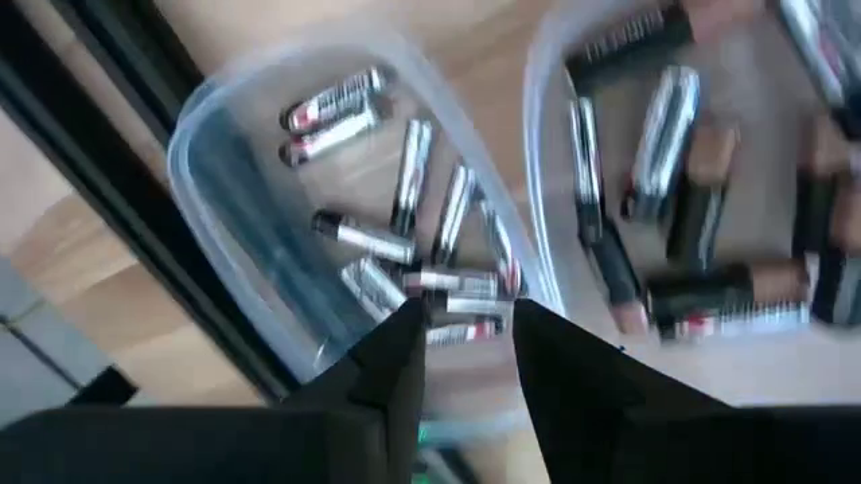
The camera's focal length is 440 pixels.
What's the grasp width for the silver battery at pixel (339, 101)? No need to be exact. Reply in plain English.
For the silver battery at pixel (339, 101), the width is 0.01 m.
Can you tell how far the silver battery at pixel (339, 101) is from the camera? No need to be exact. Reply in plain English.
Measured from the camera, the silver battery at pixel (339, 101) is 0.15 m away.
